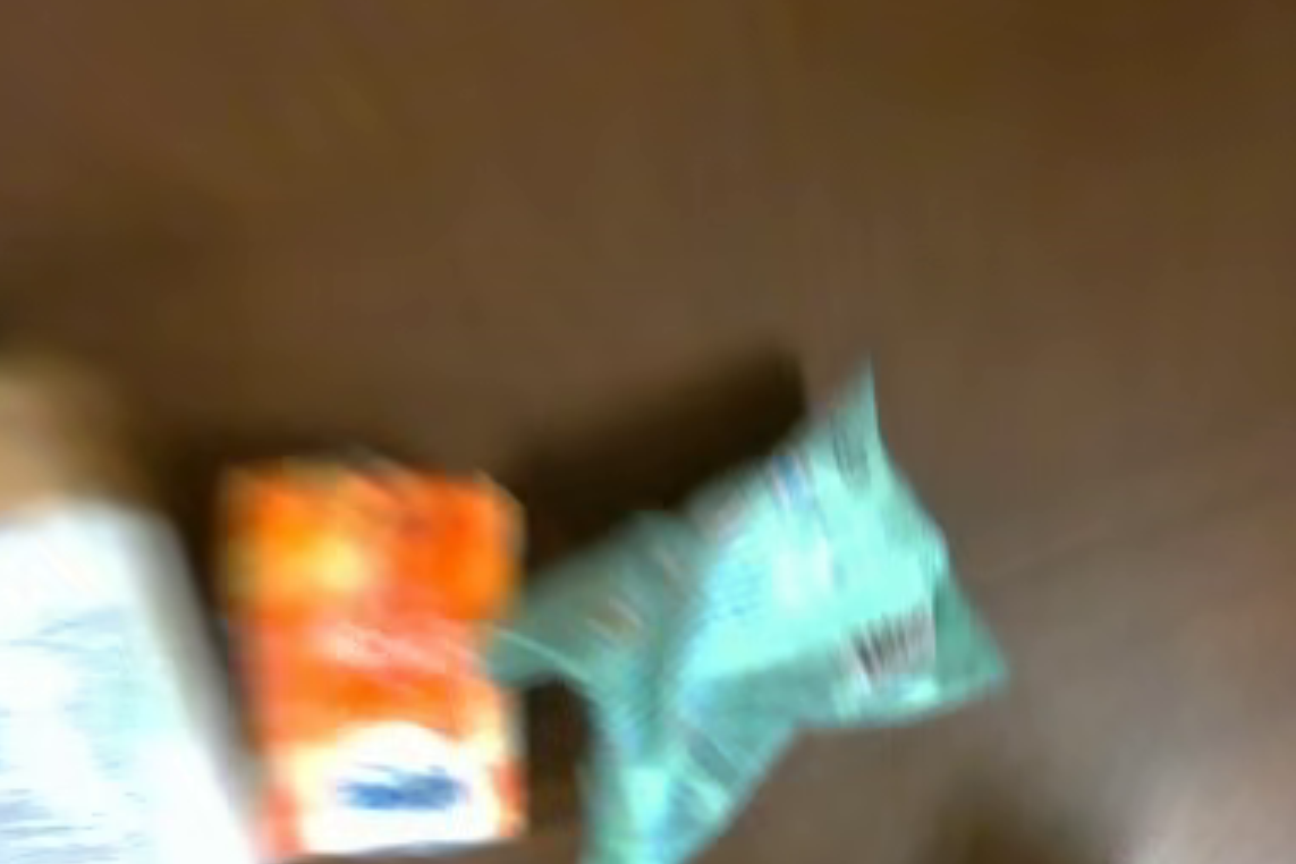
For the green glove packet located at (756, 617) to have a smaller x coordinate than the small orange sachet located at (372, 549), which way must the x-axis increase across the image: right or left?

left

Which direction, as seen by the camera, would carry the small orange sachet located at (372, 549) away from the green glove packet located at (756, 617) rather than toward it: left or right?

left

